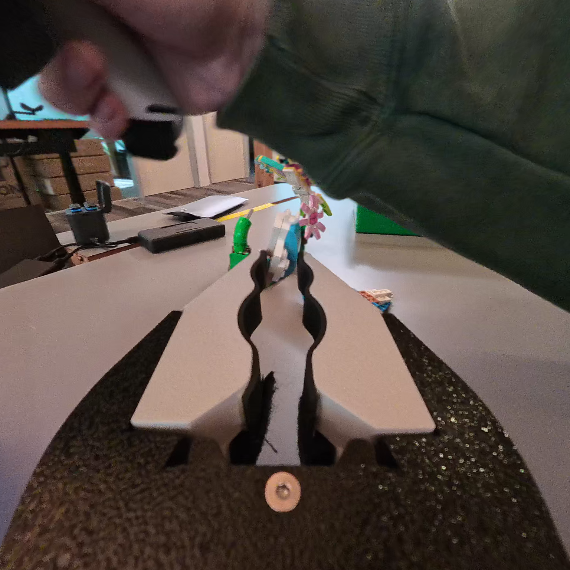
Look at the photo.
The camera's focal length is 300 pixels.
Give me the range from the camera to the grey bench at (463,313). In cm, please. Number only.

30.3

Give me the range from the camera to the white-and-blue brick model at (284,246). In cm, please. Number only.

13.4

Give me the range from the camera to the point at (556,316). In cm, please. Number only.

29.9

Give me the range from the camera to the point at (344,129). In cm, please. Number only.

14.0

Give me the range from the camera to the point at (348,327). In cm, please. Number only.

8.9

